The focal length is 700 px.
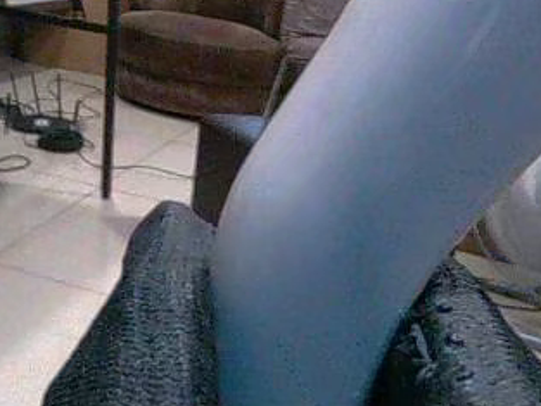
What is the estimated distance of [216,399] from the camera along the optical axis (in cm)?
7.0

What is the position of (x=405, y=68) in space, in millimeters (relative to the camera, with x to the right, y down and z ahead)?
(12, -13, 66)

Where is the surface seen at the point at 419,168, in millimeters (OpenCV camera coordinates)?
(14, -3, 67)

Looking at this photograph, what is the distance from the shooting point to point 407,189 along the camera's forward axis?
68 mm

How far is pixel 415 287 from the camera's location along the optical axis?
0.070 metres

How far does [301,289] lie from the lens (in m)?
0.071

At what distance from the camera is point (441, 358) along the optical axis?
65 millimetres

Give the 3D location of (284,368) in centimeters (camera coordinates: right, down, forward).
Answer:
(0.1, 1.7, 7.3)

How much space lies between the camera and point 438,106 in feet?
0.213

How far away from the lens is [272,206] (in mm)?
76

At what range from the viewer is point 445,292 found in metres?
0.076

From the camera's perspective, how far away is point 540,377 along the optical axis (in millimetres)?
71

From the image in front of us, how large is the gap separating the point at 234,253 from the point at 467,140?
0.028 meters

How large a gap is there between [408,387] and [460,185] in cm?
2.0
